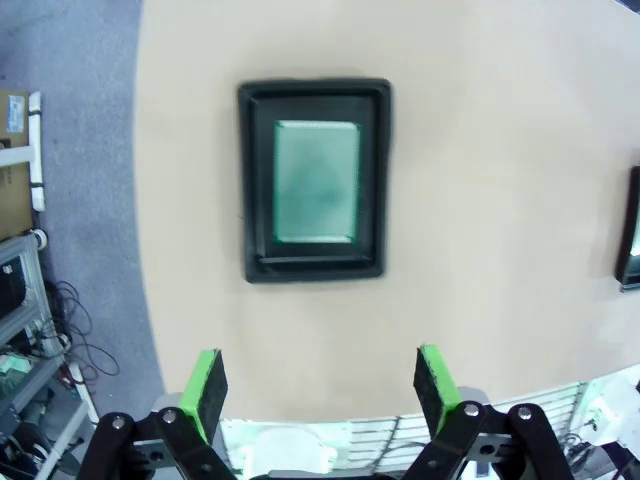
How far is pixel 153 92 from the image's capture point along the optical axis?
0.312 m

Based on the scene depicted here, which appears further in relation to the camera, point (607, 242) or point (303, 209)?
point (607, 242)

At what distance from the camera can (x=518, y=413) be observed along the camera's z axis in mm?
89

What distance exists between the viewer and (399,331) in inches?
15.84

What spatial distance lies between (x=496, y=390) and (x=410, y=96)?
0.407 m

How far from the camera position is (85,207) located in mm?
1199

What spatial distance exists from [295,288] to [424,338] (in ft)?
0.545

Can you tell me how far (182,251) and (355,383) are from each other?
0.844 ft

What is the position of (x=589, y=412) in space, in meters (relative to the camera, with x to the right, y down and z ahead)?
(0.671, 0.421, 0.646)

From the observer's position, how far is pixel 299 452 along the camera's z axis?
56.2cm

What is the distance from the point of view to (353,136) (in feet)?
1.095

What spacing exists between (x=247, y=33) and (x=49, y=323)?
4.863ft

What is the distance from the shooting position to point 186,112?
12.62 inches

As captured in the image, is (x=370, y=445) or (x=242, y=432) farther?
(x=370, y=445)

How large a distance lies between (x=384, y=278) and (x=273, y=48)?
10.28 inches

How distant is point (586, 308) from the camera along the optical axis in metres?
0.415

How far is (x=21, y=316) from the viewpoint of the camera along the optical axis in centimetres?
102.1

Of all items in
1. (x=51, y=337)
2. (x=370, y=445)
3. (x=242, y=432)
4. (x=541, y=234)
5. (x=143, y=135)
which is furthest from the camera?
(x=51, y=337)

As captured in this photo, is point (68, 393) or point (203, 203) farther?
point (68, 393)

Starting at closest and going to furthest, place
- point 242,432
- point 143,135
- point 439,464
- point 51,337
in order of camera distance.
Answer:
point 439,464 < point 143,135 < point 242,432 < point 51,337

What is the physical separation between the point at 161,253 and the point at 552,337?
0.517 m

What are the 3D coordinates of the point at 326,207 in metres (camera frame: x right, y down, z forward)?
(0.006, -0.036, 0.353)

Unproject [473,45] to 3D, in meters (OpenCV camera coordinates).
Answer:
(0.159, -0.207, 0.312)
